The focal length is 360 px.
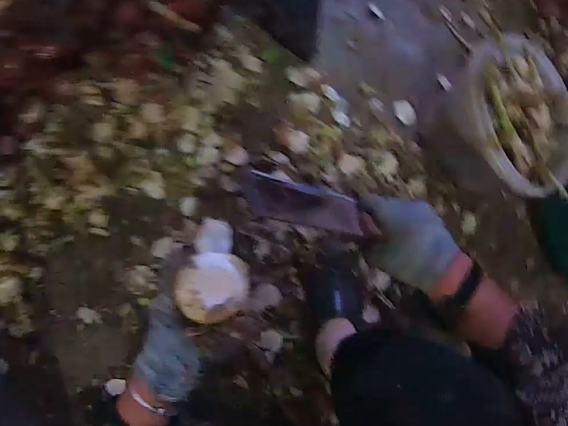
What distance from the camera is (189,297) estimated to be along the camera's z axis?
261 mm

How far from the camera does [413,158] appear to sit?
2.174 ft

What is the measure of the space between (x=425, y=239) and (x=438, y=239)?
19 millimetres

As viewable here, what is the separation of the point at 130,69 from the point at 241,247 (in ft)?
1.24

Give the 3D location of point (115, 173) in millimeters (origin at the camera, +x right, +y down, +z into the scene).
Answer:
(-297, -70, 583)

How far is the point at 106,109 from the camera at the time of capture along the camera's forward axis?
0.55m

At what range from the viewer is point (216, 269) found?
0.895 feet

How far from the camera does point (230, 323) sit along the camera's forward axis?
0.851ft

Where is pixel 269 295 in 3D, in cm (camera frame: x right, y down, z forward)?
(-2.2, 14.1, 60.8)

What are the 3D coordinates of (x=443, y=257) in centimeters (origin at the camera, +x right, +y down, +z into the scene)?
(17.9, 4.9, 36.5)

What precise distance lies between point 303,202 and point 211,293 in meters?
0.13

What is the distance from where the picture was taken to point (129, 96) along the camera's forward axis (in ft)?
1.90

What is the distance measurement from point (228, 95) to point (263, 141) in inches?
4.41

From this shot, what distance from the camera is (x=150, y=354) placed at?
27.3 cm

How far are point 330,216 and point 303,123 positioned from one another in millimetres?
357

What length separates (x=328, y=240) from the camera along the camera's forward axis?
1.996ft

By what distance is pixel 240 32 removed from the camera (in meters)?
0.65
